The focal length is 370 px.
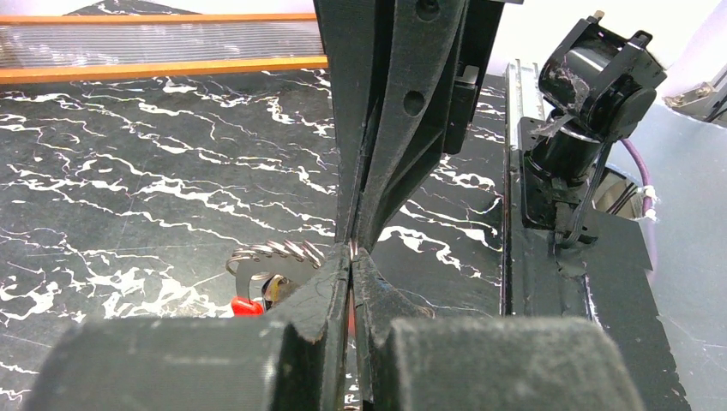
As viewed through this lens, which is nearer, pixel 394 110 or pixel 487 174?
pixel 394 110

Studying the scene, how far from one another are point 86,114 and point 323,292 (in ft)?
1.48

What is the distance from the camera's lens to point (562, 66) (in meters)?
0.33

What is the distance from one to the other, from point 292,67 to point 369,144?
40.1 cm

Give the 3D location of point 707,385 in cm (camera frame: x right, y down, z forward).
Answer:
(24.7, 12.4, 25.9)

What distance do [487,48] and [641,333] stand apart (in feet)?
0.87

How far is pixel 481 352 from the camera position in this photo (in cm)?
3.1

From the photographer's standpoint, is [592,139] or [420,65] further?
[592,139]

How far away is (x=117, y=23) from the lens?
54.5 cm

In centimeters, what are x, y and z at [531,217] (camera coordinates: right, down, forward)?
(16.8, 0.8, 35.5)

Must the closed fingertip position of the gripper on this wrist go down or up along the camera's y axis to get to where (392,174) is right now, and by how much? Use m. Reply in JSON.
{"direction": "up", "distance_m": 0.032}

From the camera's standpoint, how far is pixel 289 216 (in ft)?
1.09

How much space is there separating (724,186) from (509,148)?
25.7cm

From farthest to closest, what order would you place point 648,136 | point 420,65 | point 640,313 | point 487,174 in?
point 648,136 > point 487,174 > point 640,313 > point 420,65

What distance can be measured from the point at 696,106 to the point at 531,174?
1.232 ft

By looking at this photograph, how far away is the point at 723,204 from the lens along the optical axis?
0.41 m

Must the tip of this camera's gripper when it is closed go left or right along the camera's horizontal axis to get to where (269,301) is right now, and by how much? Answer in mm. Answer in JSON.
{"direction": "left", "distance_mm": 40}

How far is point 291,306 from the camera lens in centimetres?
8.4

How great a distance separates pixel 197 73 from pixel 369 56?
0.41 m

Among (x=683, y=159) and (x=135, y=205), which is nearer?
(x=135, y=205)

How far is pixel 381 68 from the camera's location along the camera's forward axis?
0.14m

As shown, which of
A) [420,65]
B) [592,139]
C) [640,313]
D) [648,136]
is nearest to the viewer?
[420,65]

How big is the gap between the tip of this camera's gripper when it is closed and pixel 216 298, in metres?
0.16

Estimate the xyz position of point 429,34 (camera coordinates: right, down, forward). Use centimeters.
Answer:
(2.4, -5.7, 12.1)

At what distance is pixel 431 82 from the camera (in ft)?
0.43

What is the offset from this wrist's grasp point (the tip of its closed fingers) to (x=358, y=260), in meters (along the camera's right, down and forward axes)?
(0.003, -0.001, -0.027)

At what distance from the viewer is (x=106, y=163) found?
35.8 cm
